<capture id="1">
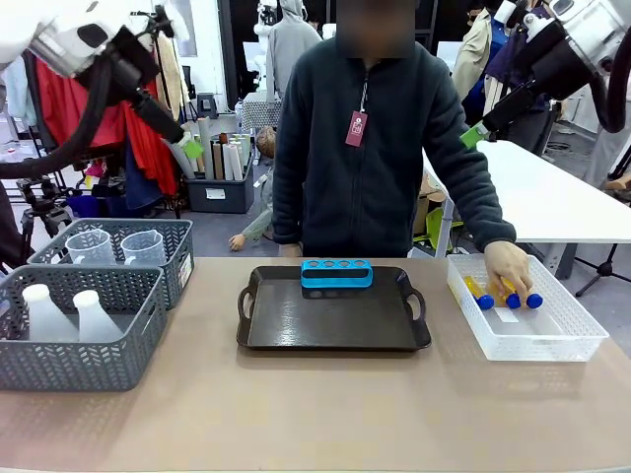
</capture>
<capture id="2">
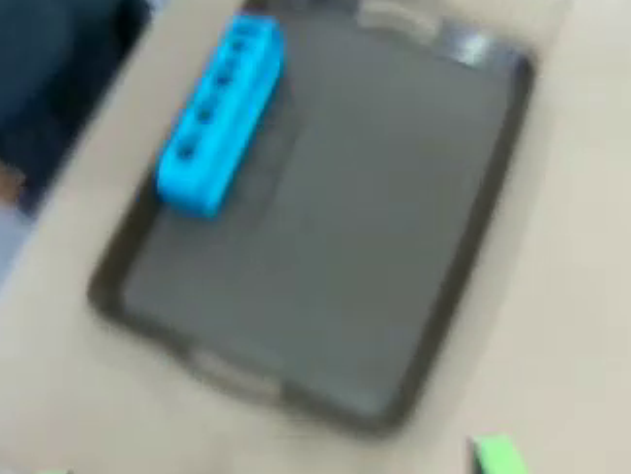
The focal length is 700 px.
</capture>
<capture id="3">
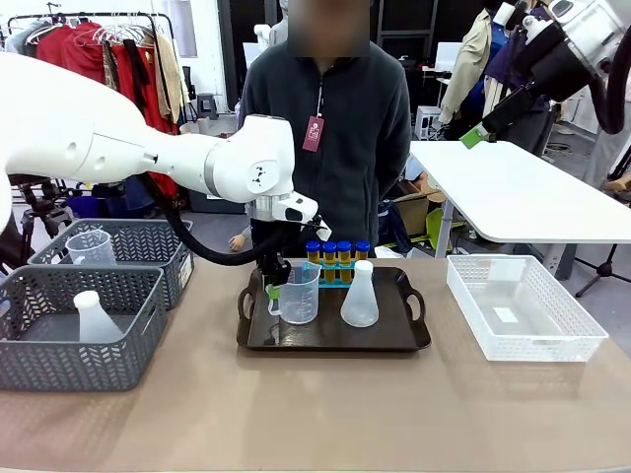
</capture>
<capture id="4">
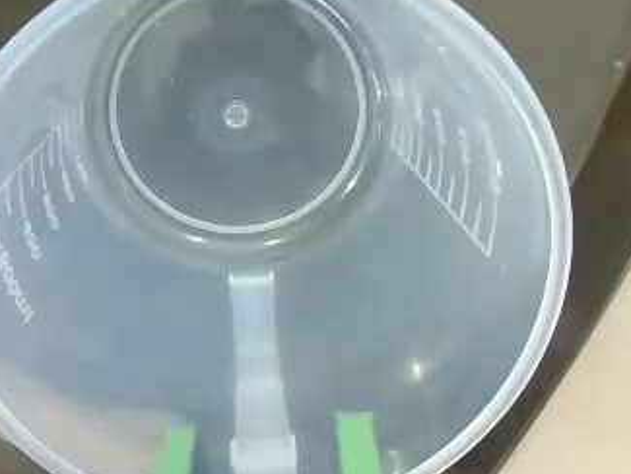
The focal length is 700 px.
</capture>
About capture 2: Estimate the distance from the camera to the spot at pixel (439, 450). 541 millimeters
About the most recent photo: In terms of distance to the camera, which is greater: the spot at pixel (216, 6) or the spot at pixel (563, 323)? The spot at pixel (563, 323)
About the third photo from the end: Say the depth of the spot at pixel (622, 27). 671 millimeters
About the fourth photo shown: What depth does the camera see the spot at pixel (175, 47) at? 190 millimeters
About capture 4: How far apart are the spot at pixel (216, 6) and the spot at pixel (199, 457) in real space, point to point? 122 millimeters
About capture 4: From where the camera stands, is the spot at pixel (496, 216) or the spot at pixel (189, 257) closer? The spot at pixel (496, 216)
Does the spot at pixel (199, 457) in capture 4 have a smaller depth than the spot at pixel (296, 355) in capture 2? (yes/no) Yes
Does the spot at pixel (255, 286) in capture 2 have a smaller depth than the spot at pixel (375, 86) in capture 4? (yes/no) No
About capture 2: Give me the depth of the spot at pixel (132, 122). 653 millimeters
